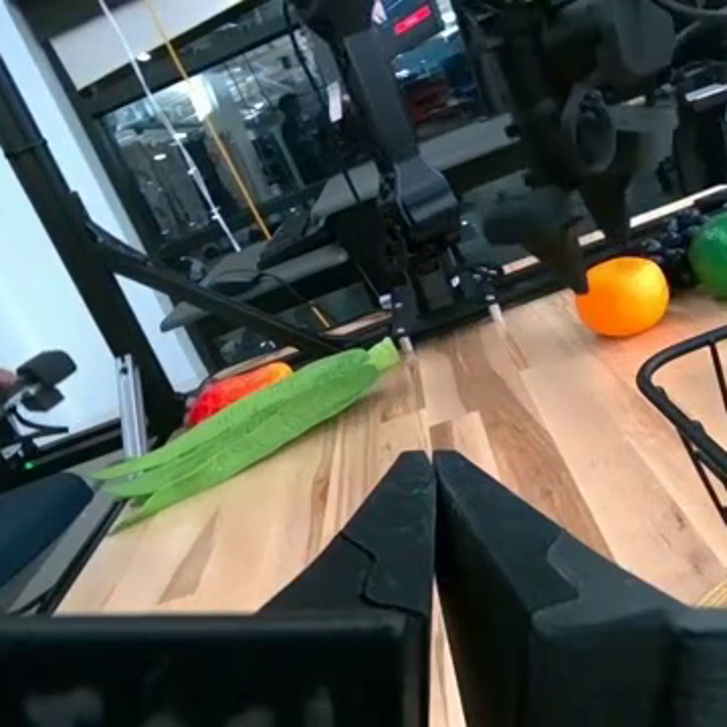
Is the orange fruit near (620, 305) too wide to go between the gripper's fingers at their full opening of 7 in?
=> Nope
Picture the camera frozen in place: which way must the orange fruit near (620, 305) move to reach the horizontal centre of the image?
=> Left
